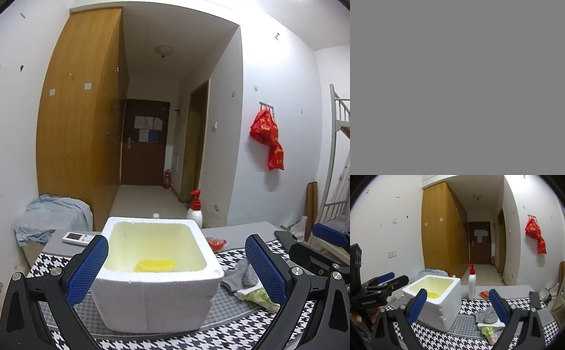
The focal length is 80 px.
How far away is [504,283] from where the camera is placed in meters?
1.889

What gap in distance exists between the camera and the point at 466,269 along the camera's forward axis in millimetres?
3214

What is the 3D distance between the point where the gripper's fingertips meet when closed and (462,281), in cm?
225.2

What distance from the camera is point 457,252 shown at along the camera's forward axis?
2.033 meters

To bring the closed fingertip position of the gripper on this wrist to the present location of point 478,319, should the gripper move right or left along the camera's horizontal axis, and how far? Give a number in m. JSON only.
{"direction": "right", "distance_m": 0.080}

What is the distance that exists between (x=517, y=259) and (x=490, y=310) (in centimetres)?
131.7

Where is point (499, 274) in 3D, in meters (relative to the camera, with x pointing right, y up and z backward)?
(1.456, -0.260, -2.590)

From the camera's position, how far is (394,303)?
1.218 ft

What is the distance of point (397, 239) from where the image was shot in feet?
3.216

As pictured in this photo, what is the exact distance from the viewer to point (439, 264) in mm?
1599

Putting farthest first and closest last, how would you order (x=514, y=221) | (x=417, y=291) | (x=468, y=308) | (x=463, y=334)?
(x=514, y=221)
(x=468, y=308)
(x=417, y=291)
(x=463, y=334)

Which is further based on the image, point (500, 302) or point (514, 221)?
point (514, 221)

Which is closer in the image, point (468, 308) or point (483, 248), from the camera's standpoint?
point (468, 308)

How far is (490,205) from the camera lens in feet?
7.759

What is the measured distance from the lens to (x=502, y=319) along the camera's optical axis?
2.52 inches

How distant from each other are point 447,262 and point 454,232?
0.774m

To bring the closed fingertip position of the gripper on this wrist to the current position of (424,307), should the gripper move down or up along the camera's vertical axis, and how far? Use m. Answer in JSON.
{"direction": "down", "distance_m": 0.092}

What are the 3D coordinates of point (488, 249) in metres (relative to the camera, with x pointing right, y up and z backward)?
(1.430, 0.780, -3.621)

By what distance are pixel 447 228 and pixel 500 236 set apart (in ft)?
6.156

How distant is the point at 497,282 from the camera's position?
208.9cm

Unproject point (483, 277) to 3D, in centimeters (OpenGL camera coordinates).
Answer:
(79.7, -34.7, -244.0)

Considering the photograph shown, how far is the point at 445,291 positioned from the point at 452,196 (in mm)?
2179

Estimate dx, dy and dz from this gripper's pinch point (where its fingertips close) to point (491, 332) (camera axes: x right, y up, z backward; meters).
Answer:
(0.111, -0.176, -0.058)

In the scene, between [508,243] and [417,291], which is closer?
[417,291]

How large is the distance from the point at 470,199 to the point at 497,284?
278.8 cm

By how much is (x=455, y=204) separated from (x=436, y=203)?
2.446 ft

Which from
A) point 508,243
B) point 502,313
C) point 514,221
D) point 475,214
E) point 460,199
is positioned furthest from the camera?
point 475,214
